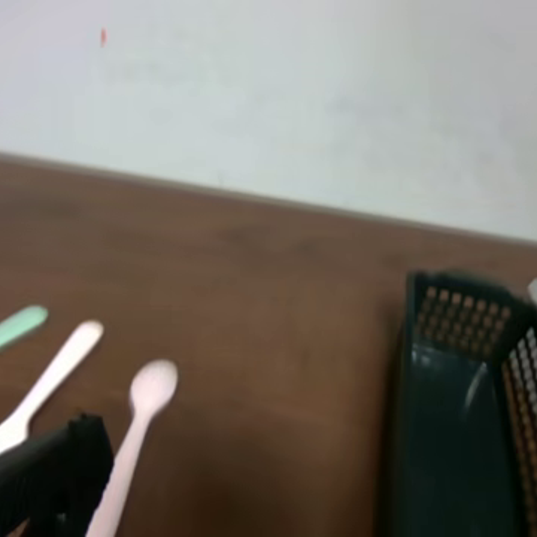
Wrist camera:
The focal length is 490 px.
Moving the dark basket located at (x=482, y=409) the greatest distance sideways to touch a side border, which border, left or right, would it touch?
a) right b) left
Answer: b
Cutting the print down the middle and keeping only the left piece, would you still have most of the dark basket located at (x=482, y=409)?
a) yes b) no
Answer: b
